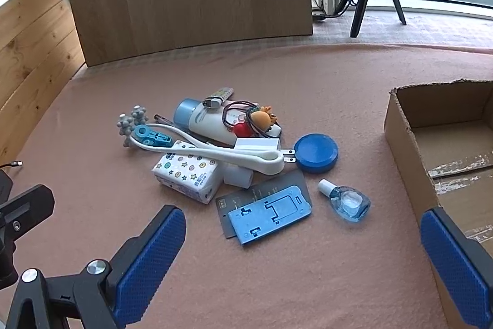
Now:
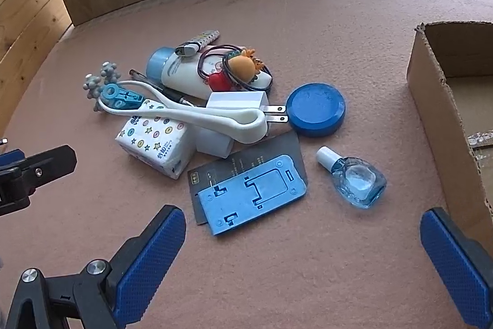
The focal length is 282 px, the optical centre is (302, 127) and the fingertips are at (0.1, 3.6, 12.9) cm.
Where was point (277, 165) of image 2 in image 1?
[289, 193]
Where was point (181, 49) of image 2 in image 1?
[208, 102]
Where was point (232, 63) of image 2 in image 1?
[254, 116]
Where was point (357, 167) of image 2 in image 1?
[349, 193]
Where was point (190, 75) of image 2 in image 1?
[215, 124]
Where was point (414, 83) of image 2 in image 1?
[389, 133]
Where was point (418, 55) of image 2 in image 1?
[392, 112]
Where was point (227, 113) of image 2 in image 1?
[253, 153]
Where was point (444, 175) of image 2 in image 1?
[413, 198]
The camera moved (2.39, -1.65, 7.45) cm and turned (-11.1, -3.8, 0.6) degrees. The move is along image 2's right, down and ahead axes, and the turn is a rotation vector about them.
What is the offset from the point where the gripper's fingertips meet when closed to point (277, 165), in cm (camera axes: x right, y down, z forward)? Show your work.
In image 1: (289, 193)
Lens distortion: small
Without the rotation = (289, 193) rotated by (11.1, 3.8, -0.6) degrees = (308, 137)
Disparity in x = 308 - 277 = 31 px
Pixels from centre = 308 - 302 = 6 px
Depth = (focal length * move right - pixels from centre * move ahead) / disparity = (282 * 2.39 - 6 * 7.45) / 31 = (673.98 - 44.7) / 31 = 629.28 / 31 = 20.3 cm
Right of the camera = (x - centre x) * depth / focal length = (277 - 302) * 20.3 / 282 = -1.8 cm
Down from the camera = (y - centre y) * depth / focal length = (165 - 127) * 20.3 / 282 = 2.7 cm
Offset = (right, down, depth) - fingertips = (-1.8, 2.7, 20.3) - (0.1, 3.6, 12.9) = (-1.9, -0.9, 7.4) cm
Would closing now pinch that exact spot? no
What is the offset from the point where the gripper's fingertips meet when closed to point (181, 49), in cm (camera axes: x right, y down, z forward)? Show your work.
In image 1: (208, 102)
Lens distortion: too large to triangulate
Depth ≈ 24.3 cm
Right of the camera ≈ -11.5 cm
Down from the camera ≈ -7.5 cm
Offset = (right, down, depth) - fingertips = (-11.5, -7.5, 24.3) - (0.1, 3.6, 12.9) = (-11.6, -11.1, 11.4) cm
Would closing now pinch that exact spot? no
